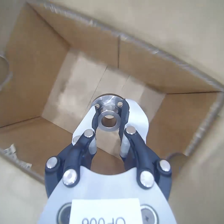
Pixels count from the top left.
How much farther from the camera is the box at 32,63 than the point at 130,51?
4.8 cm
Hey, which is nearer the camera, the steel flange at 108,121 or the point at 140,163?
the point at 140,163
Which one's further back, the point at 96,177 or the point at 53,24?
the point at 53,24
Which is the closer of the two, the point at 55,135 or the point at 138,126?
the point at 138,126
